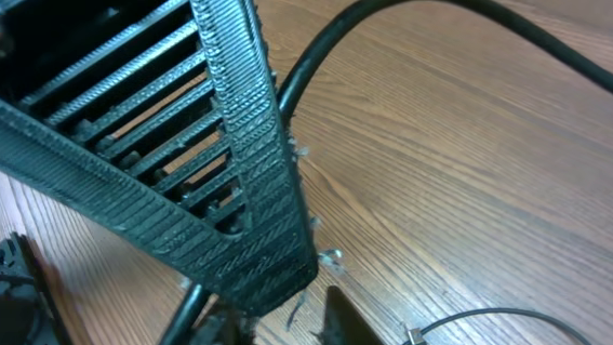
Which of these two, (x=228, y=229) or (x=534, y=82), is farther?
(x=534, y=82)

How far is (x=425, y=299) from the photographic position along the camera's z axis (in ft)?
1.174

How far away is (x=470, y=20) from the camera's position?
51.7 centimetres

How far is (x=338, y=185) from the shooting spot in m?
0.437

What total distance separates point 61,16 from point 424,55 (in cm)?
51.5

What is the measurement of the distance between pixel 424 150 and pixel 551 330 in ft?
0.709

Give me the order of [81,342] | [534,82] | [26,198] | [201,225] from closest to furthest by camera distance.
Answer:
[201,225], [81,342], [534,82], [26,198]

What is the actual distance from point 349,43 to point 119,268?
1.518 ft

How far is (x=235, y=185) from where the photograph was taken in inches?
2.40

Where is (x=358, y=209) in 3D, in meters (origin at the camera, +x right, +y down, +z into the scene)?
(0.060, 0.043, 0.417)

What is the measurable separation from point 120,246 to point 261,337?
23.7 centimetres

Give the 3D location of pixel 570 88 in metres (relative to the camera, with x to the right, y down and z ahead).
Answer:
(0.316, -0.101, 0.433)

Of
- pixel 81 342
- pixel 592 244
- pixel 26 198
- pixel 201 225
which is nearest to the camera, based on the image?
pixel 201 225

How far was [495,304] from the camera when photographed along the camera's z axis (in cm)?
34.3

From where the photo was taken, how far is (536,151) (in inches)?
15.93

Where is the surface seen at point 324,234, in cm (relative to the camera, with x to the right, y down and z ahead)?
(2.1, 7.2, 41.2)

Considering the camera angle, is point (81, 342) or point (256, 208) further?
point (81, 342)

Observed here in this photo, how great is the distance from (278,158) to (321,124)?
43.0 cm

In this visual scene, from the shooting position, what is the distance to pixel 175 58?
59 millimetres

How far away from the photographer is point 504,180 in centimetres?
39.7

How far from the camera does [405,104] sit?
47.1cm

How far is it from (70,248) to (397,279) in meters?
0.444

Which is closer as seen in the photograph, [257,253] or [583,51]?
[257,253]
